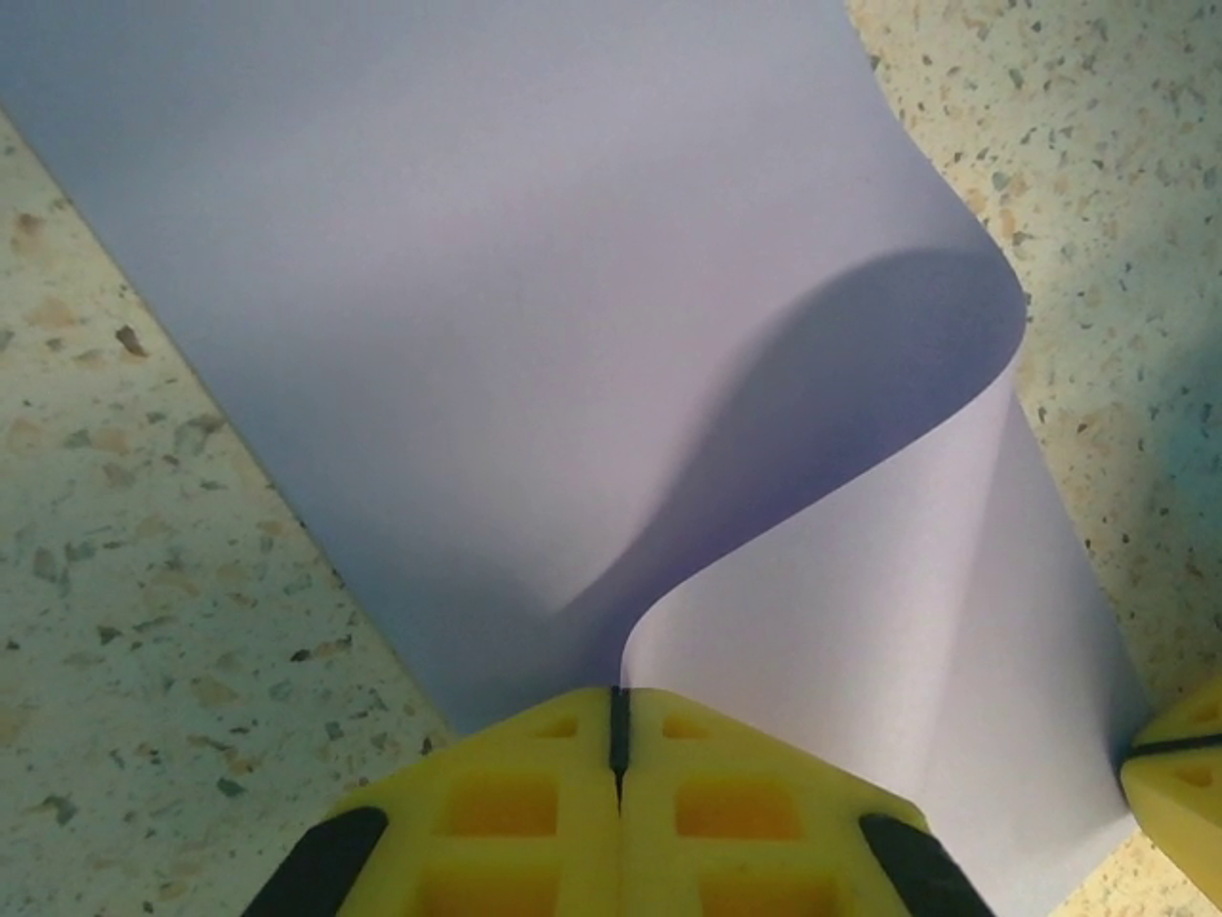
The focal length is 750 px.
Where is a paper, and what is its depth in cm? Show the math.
Position in the image: (596, 314)
Edge pixels: (349, 586), (931, 168)
Span in the image = √((931 − 349)² + (586 − 168)²) = 717 px
Real span ≈ 10.1 cm
Distance = focal length × real span ÷ span in the image = 750 × 10.1 ÷ 717 = 10.6 cm
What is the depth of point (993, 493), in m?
0.12
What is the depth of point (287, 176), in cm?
8.5
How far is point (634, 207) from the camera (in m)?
0.10
